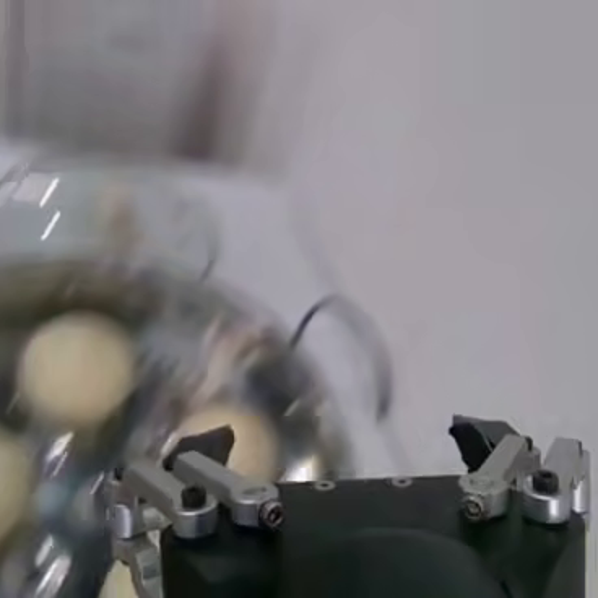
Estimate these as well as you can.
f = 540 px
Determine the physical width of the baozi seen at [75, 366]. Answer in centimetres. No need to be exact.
8 cm
